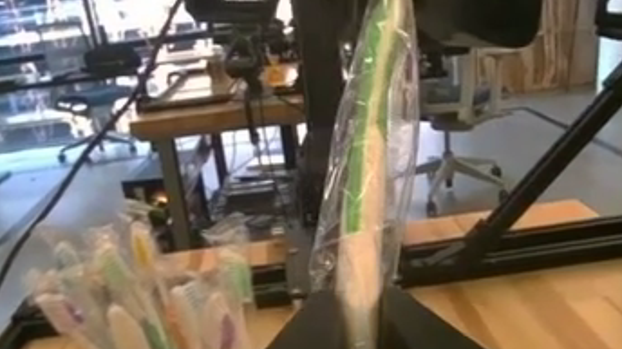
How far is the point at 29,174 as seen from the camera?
4.671 m

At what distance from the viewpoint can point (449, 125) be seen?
2933 millimetres

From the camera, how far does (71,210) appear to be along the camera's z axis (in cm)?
353.4

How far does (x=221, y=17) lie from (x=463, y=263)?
500 millimetres

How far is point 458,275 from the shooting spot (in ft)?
2.162

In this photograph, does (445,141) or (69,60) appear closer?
(445,141)

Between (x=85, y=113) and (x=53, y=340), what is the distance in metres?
3.965

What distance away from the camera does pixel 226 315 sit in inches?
11.41

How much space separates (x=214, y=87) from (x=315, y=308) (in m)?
2.203

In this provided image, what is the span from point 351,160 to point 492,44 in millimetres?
98

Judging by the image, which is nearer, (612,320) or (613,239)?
(612,320)

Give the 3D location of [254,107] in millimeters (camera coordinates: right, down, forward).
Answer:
(-183, -213, 1898)

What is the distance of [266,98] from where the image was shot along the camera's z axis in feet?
6.401

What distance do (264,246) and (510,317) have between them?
0.345 meters

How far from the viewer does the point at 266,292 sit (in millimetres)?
658

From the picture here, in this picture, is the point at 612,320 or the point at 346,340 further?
the point at 612,320

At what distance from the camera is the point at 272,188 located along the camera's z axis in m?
2.981

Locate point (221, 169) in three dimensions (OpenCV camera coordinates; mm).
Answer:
(-480, -27, 3145)

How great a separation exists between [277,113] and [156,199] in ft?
3.108

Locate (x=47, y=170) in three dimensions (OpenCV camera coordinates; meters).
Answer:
(-2.087, -0.027, 4.624)

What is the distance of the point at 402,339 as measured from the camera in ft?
0.270

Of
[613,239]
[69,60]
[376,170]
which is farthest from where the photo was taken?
[69,60]

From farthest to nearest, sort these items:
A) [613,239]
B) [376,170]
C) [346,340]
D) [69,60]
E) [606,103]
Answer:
[69,60] > [613,239] > [606,103] > [376,170] > [346,340]
